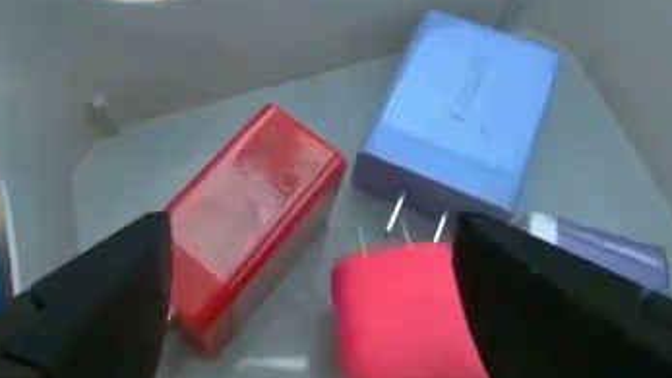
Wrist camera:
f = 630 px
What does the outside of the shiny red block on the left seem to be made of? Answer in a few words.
Hard, glossy plastic.
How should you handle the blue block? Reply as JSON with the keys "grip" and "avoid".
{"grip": "hold it gently by two opposite sides of its body", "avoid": "pressing on or bending the thin pins sticking out of one end"}
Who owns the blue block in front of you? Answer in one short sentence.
I can't tell who owns it from what I see.
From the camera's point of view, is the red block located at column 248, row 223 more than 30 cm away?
Nope
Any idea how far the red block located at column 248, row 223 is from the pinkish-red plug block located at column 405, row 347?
Roughly 4.5 cm.
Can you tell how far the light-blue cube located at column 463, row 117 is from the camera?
18.4 cm, roughly.
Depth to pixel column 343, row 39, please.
It's 20.5 cm away.
